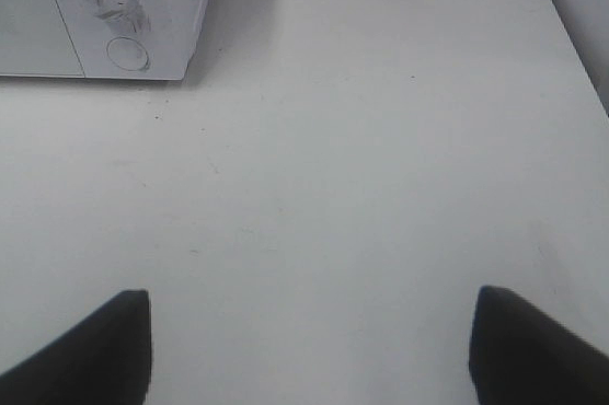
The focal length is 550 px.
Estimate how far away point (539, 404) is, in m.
0.092
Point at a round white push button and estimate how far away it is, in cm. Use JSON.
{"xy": [128, 54], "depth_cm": 49.9}
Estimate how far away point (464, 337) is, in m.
0.369
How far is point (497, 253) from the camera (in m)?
0.413
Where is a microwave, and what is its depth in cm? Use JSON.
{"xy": [53, 10], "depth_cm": 46.6}
